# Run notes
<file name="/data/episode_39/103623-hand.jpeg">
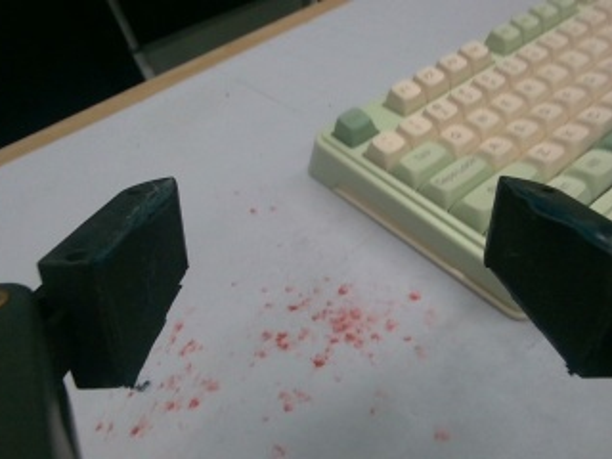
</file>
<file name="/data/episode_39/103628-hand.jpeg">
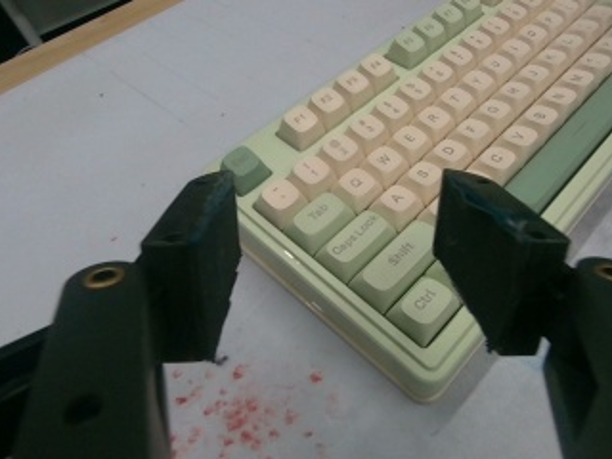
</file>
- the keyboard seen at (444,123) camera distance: 20.0 cm.
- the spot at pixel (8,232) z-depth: 23.7 cm.
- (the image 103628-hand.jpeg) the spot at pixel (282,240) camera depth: 17.6 cm.
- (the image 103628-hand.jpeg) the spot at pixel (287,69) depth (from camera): 30.0 cm.
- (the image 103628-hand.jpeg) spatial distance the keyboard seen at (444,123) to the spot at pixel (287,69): 14.3 cm.
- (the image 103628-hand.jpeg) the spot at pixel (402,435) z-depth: 14.9 cm.
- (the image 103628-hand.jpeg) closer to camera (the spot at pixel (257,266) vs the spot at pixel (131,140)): The spot at pixel (257,266).
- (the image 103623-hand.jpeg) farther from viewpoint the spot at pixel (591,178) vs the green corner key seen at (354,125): The green corner key seen at (354,125).
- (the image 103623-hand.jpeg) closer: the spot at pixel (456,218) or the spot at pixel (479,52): The spot at pixel (456,218).
